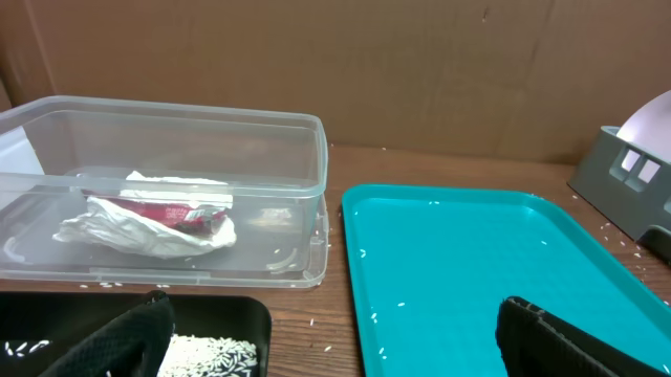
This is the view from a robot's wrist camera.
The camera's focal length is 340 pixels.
Q1. What's the planar correction from the current tool axis to the black tray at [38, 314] (inches)?
A1. Left by 8.2 inches, down by 4.4 inches.

Q2. The black tray: how far in front of the fingers, along the direction the hand points (inches)?
A2. 4.0 inches.

